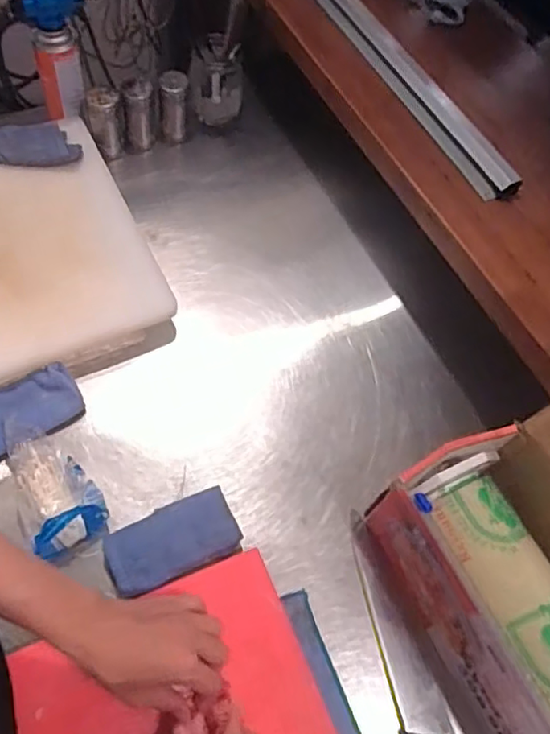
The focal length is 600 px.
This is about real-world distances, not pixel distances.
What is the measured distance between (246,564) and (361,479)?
171mm

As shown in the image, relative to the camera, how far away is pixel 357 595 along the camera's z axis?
66.8 cm

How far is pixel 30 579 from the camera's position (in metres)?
0.49

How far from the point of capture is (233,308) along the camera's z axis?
0.83 metres

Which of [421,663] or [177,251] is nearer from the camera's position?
[421,663]

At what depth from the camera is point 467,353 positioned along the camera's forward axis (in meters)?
1.52

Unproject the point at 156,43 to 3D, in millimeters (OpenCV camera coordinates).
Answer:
(-302, -809, 1407)

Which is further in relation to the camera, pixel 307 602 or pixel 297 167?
pixel 297 167

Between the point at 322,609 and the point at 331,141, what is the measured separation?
2.630ft

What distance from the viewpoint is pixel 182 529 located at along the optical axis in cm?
66.6

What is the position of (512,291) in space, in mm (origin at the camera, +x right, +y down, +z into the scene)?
(261, -88, 692)

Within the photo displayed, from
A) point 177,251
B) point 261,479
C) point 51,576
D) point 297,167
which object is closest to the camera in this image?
point 51,576

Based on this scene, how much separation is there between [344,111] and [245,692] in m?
0.72

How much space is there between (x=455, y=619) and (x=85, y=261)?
612mm

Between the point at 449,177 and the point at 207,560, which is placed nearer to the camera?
the point at 207,560

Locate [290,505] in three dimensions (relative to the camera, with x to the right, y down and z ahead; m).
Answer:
(0.013, 0.156, 0.705)

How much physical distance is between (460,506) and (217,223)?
52.1 centimetres

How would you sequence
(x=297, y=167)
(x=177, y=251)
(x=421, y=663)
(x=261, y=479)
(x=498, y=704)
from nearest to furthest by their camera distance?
(x=498, y=704)
(x=421, y=663)
(x=261, y=479)
(x=177, y=251)
(x=297, y=167)

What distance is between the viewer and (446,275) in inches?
56.67

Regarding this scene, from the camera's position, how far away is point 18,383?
70.6cm

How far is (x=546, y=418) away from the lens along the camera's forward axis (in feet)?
2.00

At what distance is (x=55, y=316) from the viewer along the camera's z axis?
0.75 meters

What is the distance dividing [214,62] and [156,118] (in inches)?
4.93
